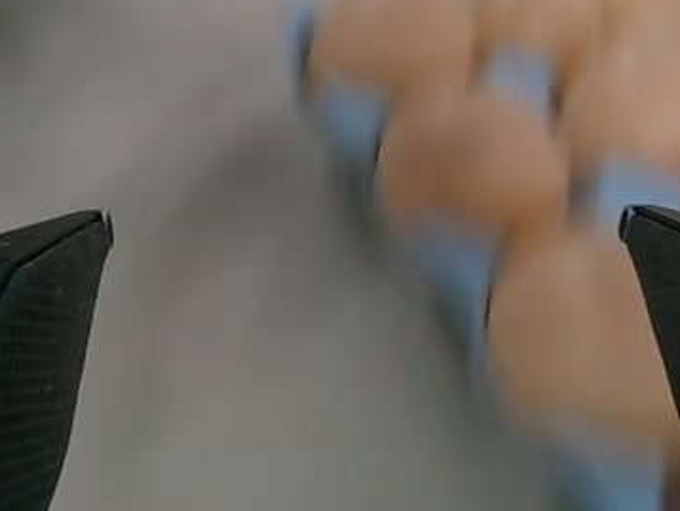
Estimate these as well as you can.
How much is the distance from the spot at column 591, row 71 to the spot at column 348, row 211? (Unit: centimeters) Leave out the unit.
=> 7.9
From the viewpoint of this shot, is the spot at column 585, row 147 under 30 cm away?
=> yes
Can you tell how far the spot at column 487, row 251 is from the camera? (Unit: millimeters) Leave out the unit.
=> 181
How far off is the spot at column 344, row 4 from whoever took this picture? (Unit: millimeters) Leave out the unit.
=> 212
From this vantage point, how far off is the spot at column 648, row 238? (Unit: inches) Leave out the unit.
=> 3.9
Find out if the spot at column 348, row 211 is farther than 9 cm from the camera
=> yes
